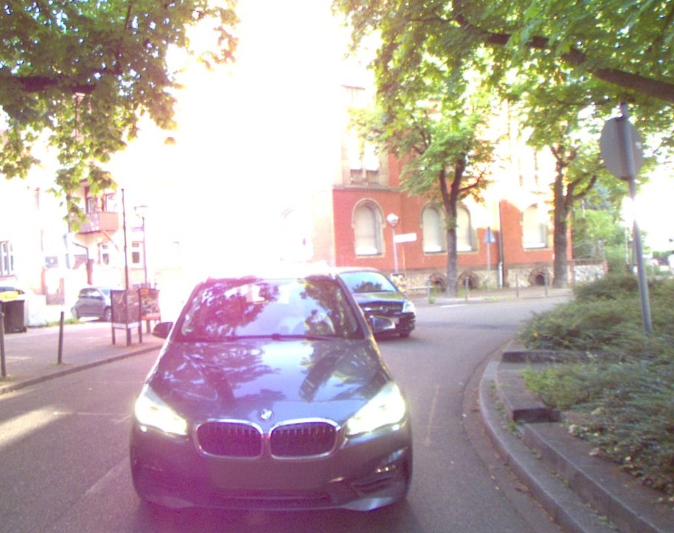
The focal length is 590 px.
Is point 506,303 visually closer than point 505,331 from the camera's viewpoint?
No

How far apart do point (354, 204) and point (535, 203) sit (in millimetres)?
11823

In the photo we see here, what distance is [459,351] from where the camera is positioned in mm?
12021

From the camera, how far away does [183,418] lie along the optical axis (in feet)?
11.2

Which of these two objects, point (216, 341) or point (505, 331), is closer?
point (216, 341)

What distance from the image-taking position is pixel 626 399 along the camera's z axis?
4273 mm

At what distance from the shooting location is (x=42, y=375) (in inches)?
370

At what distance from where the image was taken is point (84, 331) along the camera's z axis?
17.2 m

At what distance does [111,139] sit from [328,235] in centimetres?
1699

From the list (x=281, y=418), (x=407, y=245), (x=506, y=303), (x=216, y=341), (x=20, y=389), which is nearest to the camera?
(x=281, y=418)

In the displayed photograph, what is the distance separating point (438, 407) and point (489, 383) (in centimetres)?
138

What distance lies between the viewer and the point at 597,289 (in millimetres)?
15016

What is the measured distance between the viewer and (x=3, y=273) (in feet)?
135

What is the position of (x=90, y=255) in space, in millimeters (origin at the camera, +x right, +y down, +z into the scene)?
(-18316, -855, 40915)

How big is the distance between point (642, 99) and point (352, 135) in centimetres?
1647

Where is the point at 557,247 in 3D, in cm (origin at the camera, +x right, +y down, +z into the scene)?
(1023, -91, 3122)

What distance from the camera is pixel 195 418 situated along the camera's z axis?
3387 millimetres

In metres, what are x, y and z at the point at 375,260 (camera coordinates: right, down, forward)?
(1.54, -0.30, 28.74)

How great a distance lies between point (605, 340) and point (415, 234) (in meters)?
21.6

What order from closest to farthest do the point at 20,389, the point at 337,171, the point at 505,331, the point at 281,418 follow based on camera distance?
the point at 281,418 → the point at 20,389 → the point at 505,331 → the point at 337,171

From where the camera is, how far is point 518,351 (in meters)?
10.1

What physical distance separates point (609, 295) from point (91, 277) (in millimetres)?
35711

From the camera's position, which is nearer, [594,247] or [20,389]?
[20,389]
